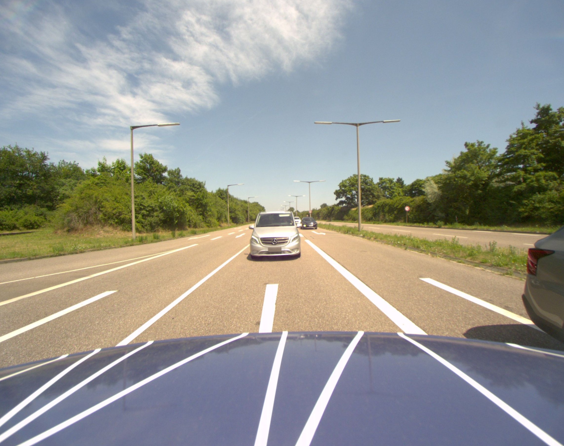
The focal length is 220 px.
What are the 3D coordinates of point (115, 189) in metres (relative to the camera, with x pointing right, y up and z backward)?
(-16.15, 3.28, -21.99)

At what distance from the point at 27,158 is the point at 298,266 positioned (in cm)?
5531

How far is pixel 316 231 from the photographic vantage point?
2415cm

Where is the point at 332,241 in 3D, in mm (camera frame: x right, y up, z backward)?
(3283, -1201, -14466)

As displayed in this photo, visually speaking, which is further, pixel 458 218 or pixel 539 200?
pixel 458 218

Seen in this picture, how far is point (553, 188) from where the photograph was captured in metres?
17.4

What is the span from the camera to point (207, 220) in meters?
38.1

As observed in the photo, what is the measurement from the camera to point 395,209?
37822mm

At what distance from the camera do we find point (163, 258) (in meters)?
10.4

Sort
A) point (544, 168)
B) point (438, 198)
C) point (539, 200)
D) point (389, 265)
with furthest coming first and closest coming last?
point (438, 198) > point (544, 168) > point (539, 200) > point (389, 265)

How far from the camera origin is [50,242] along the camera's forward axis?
17456 millimetres

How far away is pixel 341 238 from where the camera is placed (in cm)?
1619

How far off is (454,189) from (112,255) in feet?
103

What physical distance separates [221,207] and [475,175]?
40636mm

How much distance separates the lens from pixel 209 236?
23390mm

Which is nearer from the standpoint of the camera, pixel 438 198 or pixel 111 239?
pixel 111 239

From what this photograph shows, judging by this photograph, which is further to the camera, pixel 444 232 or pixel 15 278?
pixel 444 232

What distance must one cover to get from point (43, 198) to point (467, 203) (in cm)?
6228

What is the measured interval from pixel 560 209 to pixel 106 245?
31818mm

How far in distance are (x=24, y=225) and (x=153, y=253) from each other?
115 ft

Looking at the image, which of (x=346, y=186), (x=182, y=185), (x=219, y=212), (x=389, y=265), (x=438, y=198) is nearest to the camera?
(x=389, y=265)

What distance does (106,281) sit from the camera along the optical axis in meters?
6.63

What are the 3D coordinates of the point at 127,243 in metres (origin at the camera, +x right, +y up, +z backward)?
(-10.55, -1.40, -15.52)
